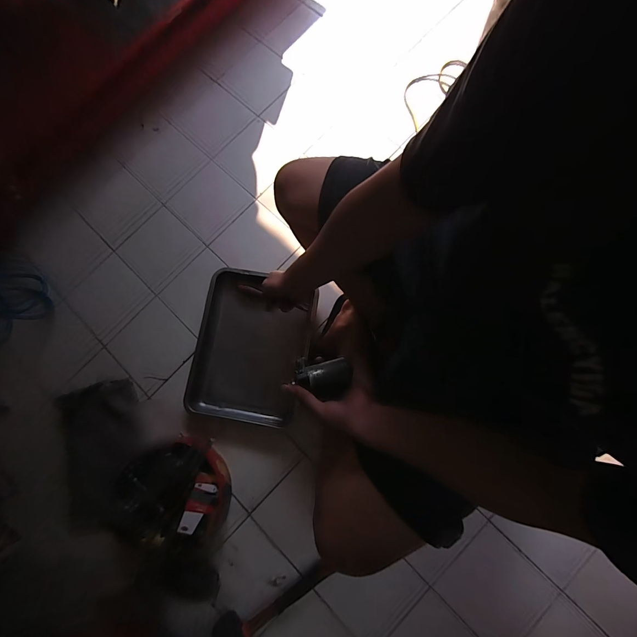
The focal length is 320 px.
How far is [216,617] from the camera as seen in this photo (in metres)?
0.702

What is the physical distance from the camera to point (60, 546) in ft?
2.543

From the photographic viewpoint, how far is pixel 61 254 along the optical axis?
91.1 cm

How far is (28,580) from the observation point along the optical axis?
0.696 meters

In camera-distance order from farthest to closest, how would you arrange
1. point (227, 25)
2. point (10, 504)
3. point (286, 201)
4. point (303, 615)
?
point (227, 25) > point (10, 504) > point (303, 615) > point (286, 201)

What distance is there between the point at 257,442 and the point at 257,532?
8.10 inches

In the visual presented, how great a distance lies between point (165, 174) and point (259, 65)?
0.445m

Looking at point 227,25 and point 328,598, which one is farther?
point 227,25

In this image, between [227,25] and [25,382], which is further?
[227,25]

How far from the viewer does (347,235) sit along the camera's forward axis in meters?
0.446

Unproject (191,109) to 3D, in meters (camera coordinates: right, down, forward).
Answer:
(-0.389, -0.636, 0.970)

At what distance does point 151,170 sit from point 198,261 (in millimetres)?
321

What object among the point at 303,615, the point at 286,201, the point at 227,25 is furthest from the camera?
the point at 227,25

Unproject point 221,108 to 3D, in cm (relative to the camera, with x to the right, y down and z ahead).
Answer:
(-29.7, -63.9, 97.2)

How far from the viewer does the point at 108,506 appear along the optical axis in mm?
709

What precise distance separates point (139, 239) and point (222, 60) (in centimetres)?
61.3

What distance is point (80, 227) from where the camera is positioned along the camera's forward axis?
0.922 meters

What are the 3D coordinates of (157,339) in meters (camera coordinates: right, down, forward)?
(-0.453, 0.059, 0.876)

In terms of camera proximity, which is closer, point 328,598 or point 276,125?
point 328,598

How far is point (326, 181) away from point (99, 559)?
3.308 ft

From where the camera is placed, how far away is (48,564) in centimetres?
73.5

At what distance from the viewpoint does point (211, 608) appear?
713 mm

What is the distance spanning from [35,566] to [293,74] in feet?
4.982
